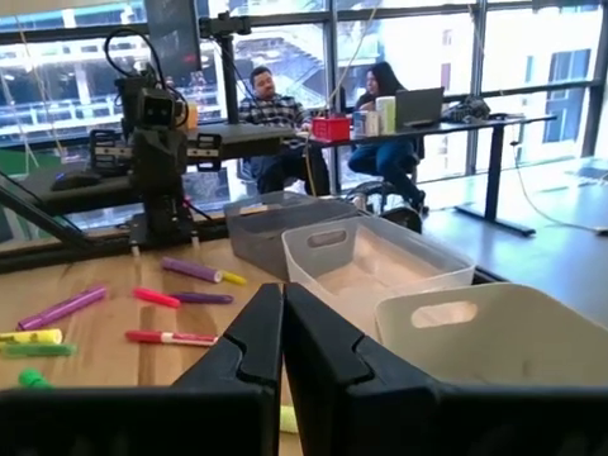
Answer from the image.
Input: Fingertips to the white bin near (493, 335), what's the distance? In mm, please. Number only.
Output: 319
